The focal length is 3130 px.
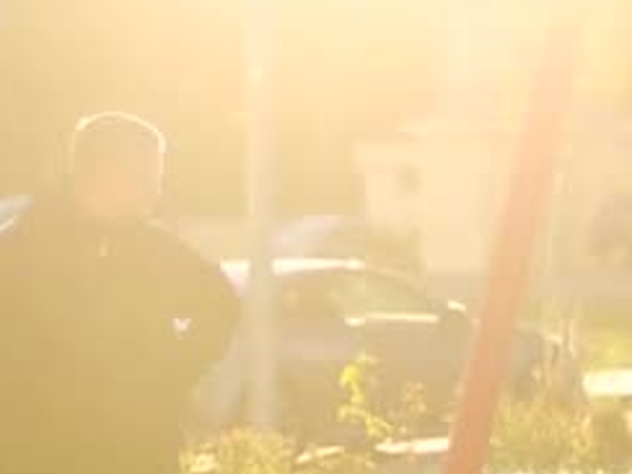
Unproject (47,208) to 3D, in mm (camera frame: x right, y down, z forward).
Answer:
(-697, -74, 8106)

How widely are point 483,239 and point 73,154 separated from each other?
56.8 meters

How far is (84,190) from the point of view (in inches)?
316

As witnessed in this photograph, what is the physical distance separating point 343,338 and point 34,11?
41.1m

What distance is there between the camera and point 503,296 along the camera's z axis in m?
6.71

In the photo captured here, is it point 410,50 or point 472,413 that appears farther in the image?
point 410,50

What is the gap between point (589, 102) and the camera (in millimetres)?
61549

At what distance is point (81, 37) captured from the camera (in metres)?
63.5

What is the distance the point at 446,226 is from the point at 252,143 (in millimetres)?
46142

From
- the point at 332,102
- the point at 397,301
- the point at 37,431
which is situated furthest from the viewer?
the point at 332,102

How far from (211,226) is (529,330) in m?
42.0

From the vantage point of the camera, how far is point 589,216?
63.7 meters

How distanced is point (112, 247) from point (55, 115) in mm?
56985

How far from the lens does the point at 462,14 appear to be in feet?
232

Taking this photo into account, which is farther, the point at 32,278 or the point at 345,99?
the point at 345,99

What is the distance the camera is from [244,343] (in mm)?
22413

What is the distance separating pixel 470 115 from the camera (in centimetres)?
6776

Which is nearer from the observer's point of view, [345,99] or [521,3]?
[521,3]

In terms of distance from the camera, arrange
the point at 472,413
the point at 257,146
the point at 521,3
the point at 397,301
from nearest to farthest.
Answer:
1. the point at 472,413
2. the point at 257,146
3. the point at 397,301
4. the point at 521,3

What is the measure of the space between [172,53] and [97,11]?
217 centimetres

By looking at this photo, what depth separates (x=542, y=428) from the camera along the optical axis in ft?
50.4

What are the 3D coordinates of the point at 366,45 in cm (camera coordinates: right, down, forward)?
(119, -451, 7376)

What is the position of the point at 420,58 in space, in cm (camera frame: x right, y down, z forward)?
(249, -424, 7437)
